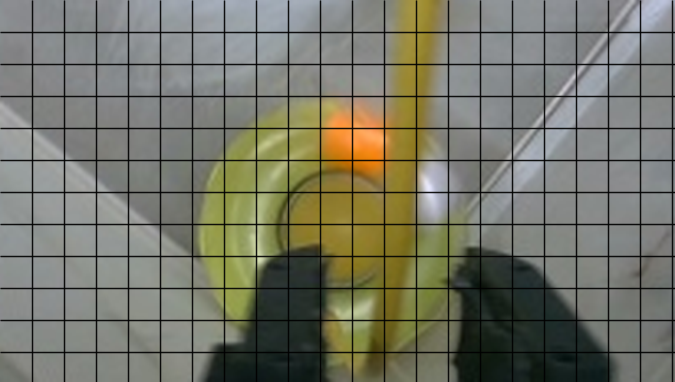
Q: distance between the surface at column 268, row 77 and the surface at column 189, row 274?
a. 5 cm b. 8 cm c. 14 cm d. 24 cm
b. 8 cm
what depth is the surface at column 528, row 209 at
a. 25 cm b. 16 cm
a. 25 cm
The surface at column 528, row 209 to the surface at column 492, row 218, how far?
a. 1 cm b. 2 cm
b. 2 cm
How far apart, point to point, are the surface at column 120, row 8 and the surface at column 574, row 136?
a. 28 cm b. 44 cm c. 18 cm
c. 18 cm
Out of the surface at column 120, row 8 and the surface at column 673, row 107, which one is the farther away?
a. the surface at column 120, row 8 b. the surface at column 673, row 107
a. the surface at column 120, row 8
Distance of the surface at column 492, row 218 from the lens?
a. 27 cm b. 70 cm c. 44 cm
a. 27 cm
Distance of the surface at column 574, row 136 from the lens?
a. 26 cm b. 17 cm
a. 26 cm
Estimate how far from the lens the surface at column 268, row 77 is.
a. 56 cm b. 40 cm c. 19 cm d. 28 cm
d. 28 cm
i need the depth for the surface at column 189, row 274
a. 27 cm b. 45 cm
a. 27 cm
